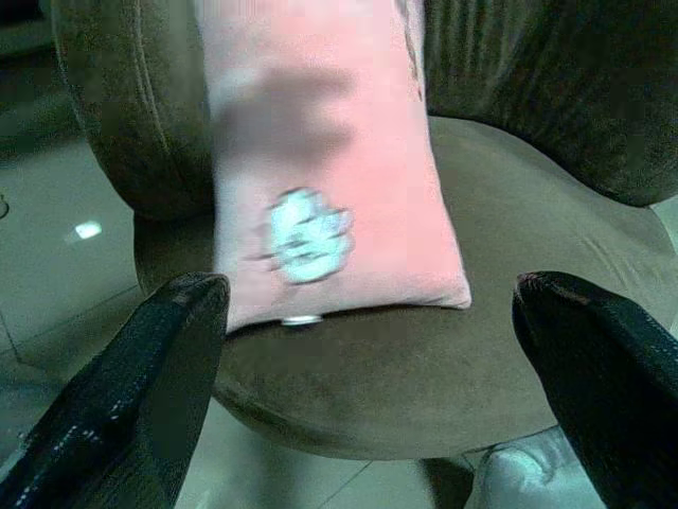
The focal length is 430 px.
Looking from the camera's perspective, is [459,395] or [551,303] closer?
[551,303]

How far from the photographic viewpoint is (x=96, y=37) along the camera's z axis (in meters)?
0.418

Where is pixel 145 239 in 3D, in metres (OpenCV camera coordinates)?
(-0.246, -0.013, 0.557)

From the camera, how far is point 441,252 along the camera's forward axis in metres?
0.434

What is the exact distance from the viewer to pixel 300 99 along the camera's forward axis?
15.22 inches

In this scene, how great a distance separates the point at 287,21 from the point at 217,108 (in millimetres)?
107

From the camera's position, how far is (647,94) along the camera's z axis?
0.591 m

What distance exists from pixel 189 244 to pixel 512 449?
1.438 ft

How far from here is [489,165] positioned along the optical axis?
0.658 metres

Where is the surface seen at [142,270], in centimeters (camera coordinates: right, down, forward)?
(-24.3, 2.8, 54.1)

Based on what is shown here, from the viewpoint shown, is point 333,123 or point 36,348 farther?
point 36,348

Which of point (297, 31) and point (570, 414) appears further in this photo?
point (297, 31)

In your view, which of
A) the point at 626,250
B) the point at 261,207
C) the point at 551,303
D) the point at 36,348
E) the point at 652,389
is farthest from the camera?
the point at 36,348

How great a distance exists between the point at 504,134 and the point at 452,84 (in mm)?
123

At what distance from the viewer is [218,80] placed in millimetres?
426

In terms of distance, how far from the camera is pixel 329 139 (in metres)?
0.387

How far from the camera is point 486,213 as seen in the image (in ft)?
1.905

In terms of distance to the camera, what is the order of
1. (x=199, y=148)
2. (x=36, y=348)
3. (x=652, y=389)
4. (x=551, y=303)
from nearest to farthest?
1. (x=652, y=389)
2. (x=551, y=303)
3. (x=199, y=148)
4. (x=36, y=348)

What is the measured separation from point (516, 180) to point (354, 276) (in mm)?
367

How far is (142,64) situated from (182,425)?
0.447m

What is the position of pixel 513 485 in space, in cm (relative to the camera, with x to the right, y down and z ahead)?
(18.7, 24.9, 45.3)

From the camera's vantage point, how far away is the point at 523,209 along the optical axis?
600 mm

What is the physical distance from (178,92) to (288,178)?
175 mm
